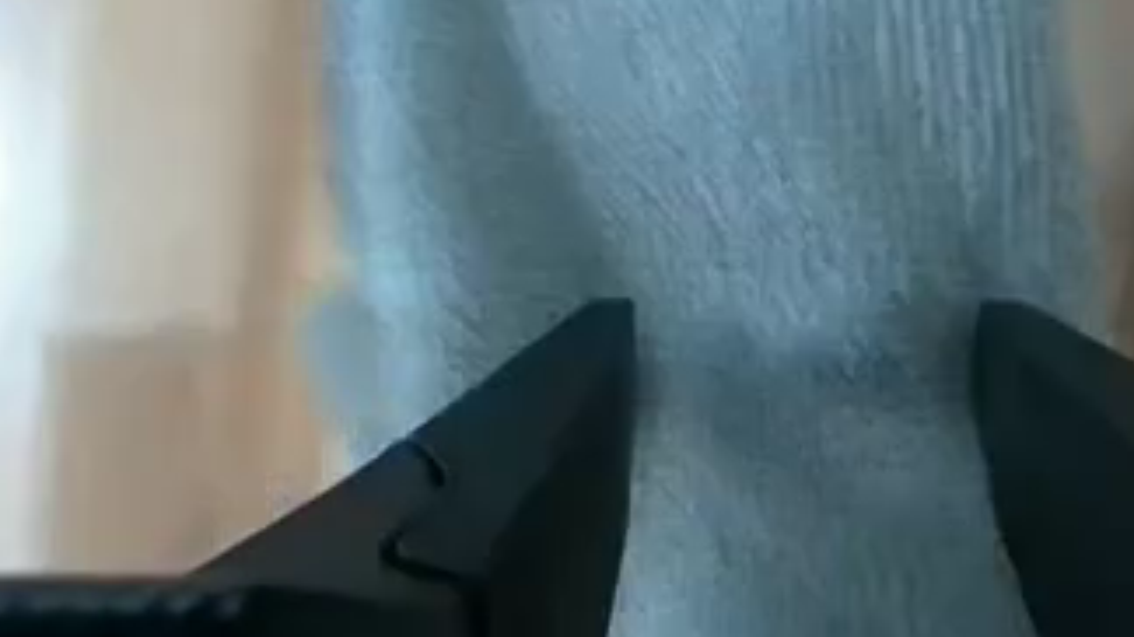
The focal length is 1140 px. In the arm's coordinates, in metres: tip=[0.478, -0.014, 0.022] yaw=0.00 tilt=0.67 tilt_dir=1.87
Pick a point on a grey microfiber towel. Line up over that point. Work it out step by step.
Grey microfiber towel: pixel (694, 50)
Spot straight below the gripper: (832, 361)
Offset right in the picture ~ -0.013 m
Offset up in the picture ~ 0.033 m
Picture right, in the arm's axes = (cos(yaw), sin(yaw)) = (cos(0.00), sin(0.00)) = (1.000, 0.000)
Picture up, in the arm's axes = (-sin(yaw), cos(yaw)) = (0.000, 1.000)
Move = offset right * picture right + offset up * picture up = -0.013 * (1.000, 0.000) + 0.033 * (0.000, 1.000) = (-0.013, 0.033) m
Goal = tip + move = (0.478, -0.014) + (-0.013, 0.033) = (0.465, 0.019) m
Length of the move = sqrt((-0.013)**2 + 0.033**2) = 0.035 m
Lined up before moving (within 0.02 m)? 0.035 >= 0.02, so no
